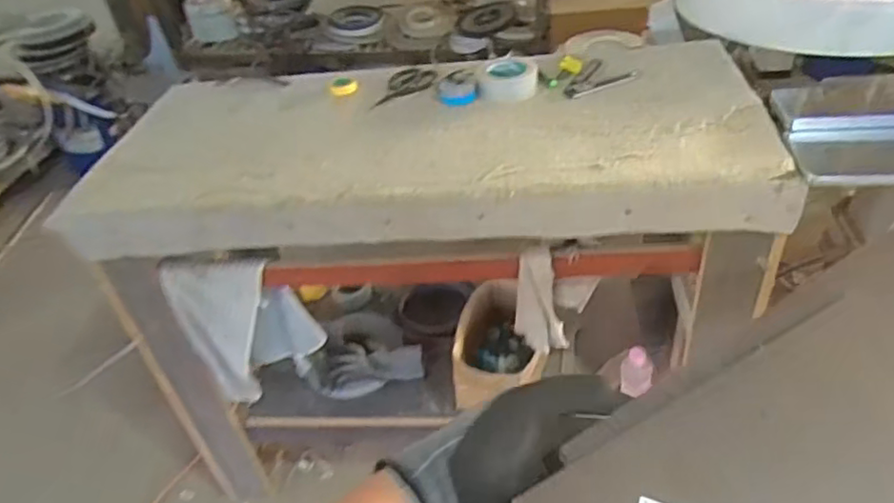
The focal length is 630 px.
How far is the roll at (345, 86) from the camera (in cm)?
132.1
